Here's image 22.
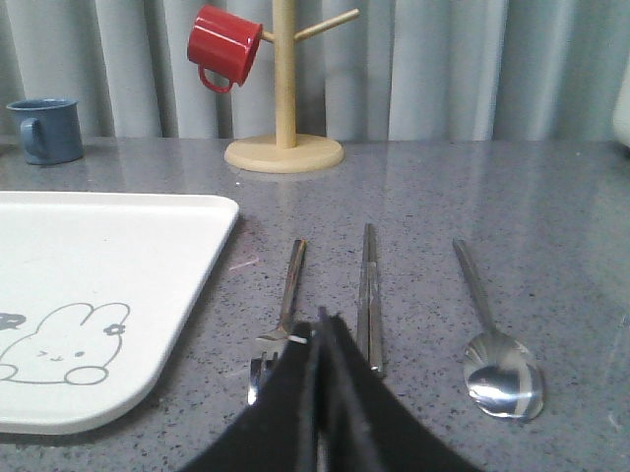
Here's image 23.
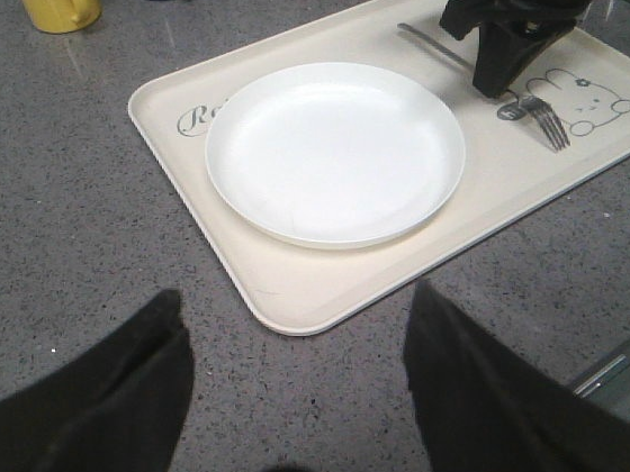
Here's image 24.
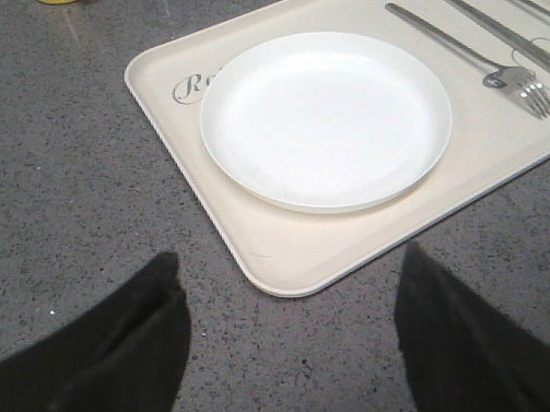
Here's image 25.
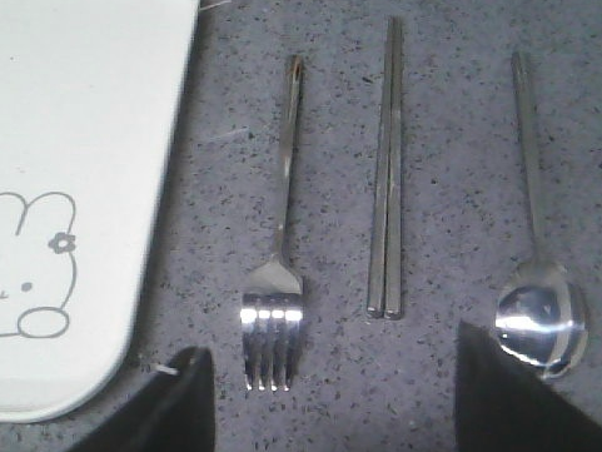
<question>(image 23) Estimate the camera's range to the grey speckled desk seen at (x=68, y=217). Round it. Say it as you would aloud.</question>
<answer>Thirty-seven centimetres</answer>
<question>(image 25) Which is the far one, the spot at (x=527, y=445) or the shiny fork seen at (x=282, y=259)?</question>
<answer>The shiny fork seen at (x=282, y=259)</answer>
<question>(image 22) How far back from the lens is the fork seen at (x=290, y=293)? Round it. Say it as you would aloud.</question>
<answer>Thirty-one centimetres</answer>
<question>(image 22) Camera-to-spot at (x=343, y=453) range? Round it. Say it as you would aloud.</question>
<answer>Seven centimetres</answer>
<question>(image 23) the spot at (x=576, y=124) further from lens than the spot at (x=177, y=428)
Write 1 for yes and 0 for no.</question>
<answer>1</answer>
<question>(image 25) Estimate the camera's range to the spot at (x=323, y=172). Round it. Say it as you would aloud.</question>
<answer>Thirty centimetres</answer>
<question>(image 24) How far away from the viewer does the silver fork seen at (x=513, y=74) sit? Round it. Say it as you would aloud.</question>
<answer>Forty-two centimetres</answer>
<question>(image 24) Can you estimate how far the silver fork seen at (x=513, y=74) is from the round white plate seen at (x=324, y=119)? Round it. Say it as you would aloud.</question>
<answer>Sixteen centimetres</answer>
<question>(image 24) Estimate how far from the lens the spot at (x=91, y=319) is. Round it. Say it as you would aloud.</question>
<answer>Nine centimetres</answer>
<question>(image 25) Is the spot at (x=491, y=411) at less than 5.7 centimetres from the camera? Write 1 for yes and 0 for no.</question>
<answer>0</answer>
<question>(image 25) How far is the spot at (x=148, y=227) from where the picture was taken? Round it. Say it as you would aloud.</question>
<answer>Twenty-seven centimetres</answer>
